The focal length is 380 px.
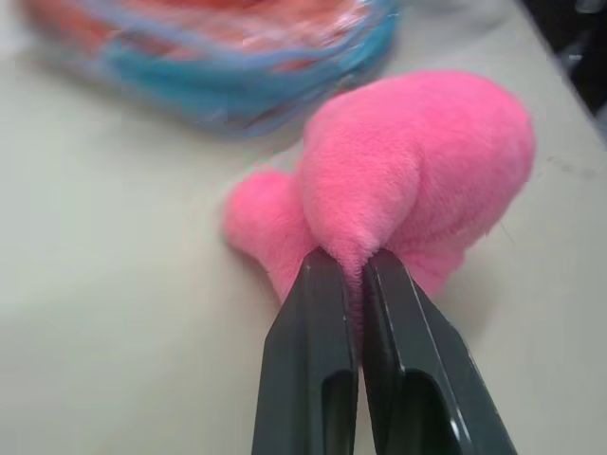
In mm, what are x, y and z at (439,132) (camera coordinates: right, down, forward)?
(32, -23, 89)

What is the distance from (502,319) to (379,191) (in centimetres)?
8.6

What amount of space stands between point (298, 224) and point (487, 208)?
5.1cm

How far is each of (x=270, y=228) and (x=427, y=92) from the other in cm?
5.6

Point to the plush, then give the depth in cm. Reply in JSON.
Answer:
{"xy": [409, 175], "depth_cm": 8.4}

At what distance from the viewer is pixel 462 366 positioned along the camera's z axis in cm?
6.0

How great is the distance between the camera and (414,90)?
99mm

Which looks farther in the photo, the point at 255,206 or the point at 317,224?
the point at 255,206

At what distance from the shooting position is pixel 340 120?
9.5 centimetres

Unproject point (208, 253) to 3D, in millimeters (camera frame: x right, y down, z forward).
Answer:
(-35, 9, 137)

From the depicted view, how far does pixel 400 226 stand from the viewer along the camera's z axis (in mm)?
92

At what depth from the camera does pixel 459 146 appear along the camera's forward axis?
0.291 feet

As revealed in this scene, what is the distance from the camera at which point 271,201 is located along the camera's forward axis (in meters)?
0.117

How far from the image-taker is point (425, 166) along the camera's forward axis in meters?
0.086

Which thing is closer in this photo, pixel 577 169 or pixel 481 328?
pixel 481 328

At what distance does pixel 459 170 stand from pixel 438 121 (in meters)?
0.013

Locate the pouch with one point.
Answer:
(237, 66)

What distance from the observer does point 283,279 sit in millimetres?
104

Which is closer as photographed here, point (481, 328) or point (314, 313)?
point (314, 313)
